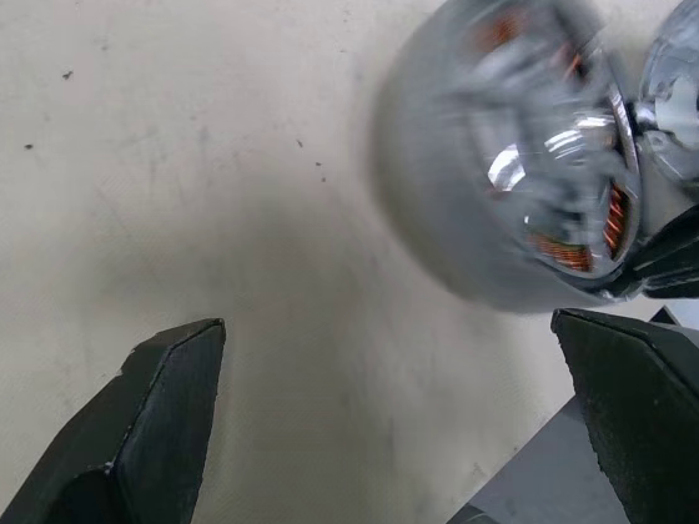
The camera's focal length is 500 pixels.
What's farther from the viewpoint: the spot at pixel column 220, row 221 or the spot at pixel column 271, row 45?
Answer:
spot at pixel column 271, row 45
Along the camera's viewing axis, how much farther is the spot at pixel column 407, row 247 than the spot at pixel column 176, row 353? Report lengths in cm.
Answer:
6.0
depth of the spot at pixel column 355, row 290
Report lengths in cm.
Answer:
12.6
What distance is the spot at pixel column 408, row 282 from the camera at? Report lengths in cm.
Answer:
13.2
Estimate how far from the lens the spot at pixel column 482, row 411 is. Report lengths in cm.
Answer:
12.9
